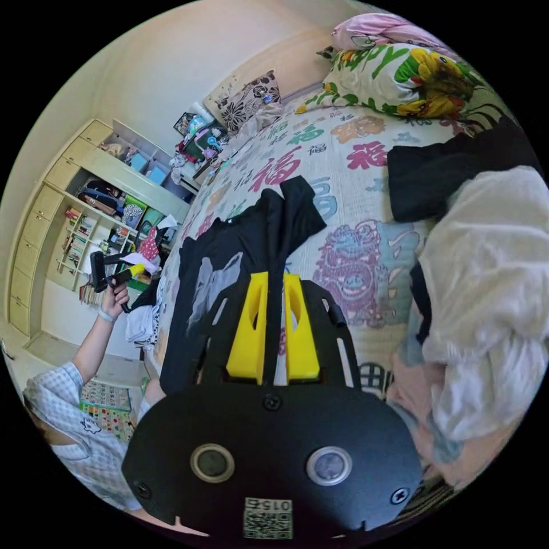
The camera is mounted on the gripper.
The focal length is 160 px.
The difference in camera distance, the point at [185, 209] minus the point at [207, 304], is 1.870m.
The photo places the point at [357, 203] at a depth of 0.237m.
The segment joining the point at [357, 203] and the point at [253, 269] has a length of 0.233m.
